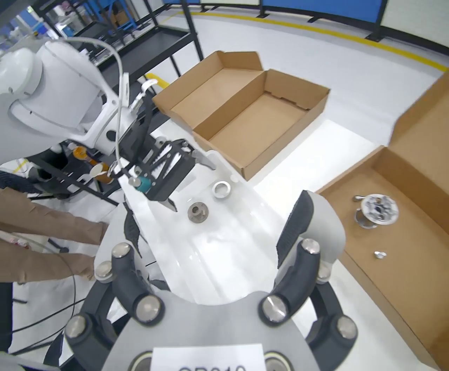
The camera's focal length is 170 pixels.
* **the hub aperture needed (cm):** 5.0
